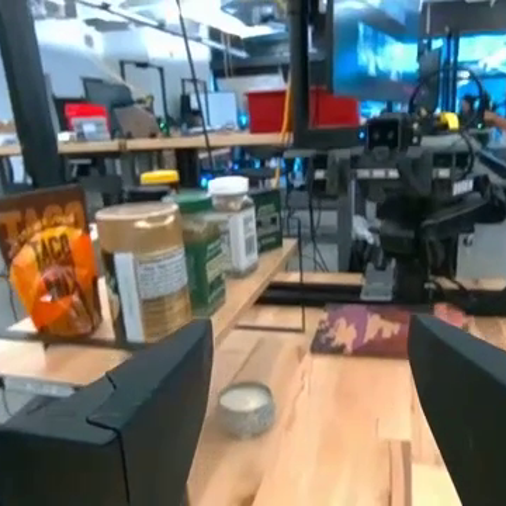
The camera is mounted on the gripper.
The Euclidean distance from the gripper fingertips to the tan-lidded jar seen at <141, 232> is 22 centimeters.
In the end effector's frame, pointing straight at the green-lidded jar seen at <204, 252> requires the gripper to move down.
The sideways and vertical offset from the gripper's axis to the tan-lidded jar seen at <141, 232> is 10 centimeters left and 3 centimeters down.
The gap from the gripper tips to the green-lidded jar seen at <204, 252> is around 29 centimeters.
